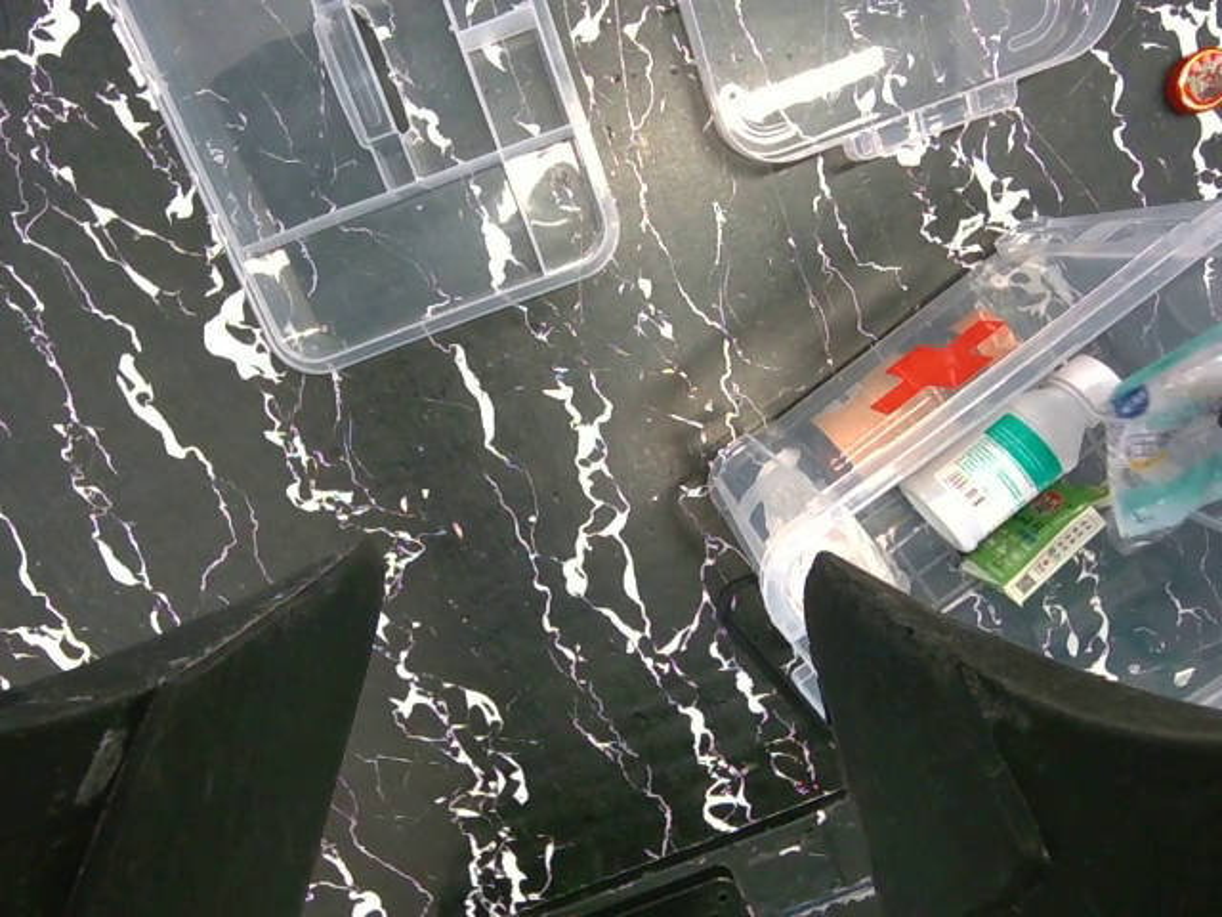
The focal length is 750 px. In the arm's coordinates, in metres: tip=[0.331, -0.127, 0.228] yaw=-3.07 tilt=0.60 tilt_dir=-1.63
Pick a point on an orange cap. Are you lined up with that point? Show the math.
Orange cap: pixel (1194, 85)
Going straight down, the gripper lands at: (556, 383)
Error right in the picture ≈ 0.281 m
Error up in the picture ≈ 0.130 m
Picture right, in the arm's axes = (cos(yaw), sin(yaw)) = (cos(-3.07), sin(-3.07)) = (-0.997, -0.072)
Picture up, in the arm's axes = (-sin(yaw), cos(yaw)) = (0.072, -0.997)
Move = error right × picture right + error up × picture up = 0.281 × (-0.997, -0.072) + 0.130 × (0.072, -0.997) = (-0.271, -0.150) m
Goal = tip + move = (0.331, -0.127) + (-0.271, -0.150) = (0.060, -0.277) m
Length of the move = √((-0.271)² + (-0.150)²) = 0.310 m
Lined up (within 0.02 m)? 0.310 ≥ 0.02, so no
